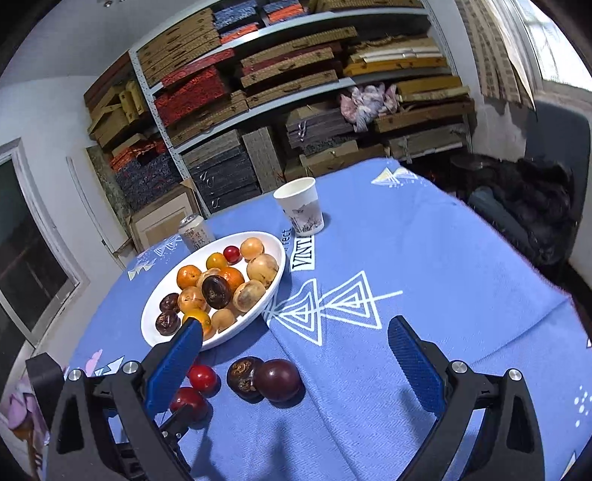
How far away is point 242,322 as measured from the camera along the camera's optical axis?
0.228m

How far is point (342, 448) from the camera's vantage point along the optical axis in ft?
0.352

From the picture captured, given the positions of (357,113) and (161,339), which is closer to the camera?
(161,339)

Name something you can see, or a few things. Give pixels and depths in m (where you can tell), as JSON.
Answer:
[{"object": "drink can", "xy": [194, 232], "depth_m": 0.446}, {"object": "water chestnut", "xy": [244, 375]}, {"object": "dark purple fruit", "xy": [277, 379], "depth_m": 0.159}, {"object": "white plate", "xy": [152, 317], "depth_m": 0.309}, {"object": "paper cup", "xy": [301, 208], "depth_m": 0.366}]

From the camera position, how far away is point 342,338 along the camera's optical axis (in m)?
0.206

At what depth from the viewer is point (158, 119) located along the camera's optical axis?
3.675ft

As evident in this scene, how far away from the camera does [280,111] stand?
4.078 feet

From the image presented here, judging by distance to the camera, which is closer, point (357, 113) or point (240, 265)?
point (240, 265)

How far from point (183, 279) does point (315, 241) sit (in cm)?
22.3

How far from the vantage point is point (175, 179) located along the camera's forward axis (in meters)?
1.389

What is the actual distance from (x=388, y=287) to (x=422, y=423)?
0.151 m

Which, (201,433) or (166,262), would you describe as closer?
(201,433)

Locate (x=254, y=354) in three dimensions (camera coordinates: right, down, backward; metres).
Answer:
(-0.046, 0.125, -0.228)

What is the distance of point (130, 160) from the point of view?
1.313 metres

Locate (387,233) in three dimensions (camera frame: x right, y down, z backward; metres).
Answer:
(0.133, -0.011, -0.318)

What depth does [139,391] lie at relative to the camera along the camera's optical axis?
0.053 metres

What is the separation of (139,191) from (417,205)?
5.824ft

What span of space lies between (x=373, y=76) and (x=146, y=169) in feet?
5.265
